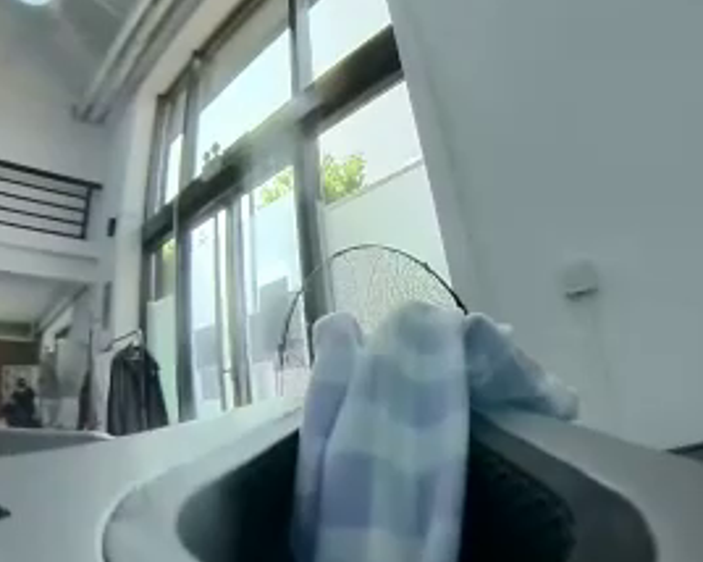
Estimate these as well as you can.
- Estimate the distance from the camera to the spot at pixel [402, 208].
- 1.81 metres
- Which is at less depth: the spot at pixel [129, 387] or the spot at pixel [609, 397]?
- the spot at pixel [609, 397]
- Estimate the distance from the camera to the spot at pixel [617, 24].
- 0.85 metres
- How far does the camera sit from the spot at pixel [292, 137]?
- 2.33 metres
- Which is further off, the spot at pixel [565, 298] or the spot at pixel [195, 240]?
- the spot at pixel [195, 240]
- How far is the spot at pixel [617, 24] located from the spot at pixel [402, 208]?
- 1.17 metres
- What's the length of the vector from the spot at pixel [609, 397] to the spot at pixel [292, 137]?
- 2.13 metres
